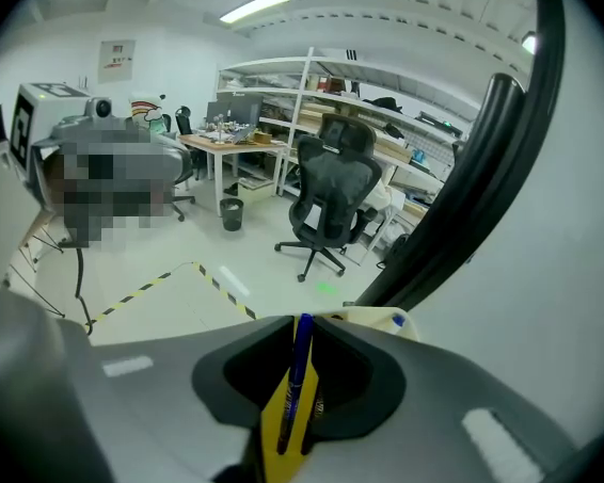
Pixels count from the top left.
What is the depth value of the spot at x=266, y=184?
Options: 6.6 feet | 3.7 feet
6.6 feet
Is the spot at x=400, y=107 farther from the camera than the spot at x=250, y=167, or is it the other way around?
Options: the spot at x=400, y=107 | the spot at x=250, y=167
the spot at x=250, y=167
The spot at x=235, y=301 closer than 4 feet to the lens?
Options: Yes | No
Yes
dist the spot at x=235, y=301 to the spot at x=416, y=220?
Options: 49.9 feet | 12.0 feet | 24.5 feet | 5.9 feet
5.9 feet
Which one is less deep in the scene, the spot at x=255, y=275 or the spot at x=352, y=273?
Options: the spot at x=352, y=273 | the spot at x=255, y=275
the spot at x=255, y=275
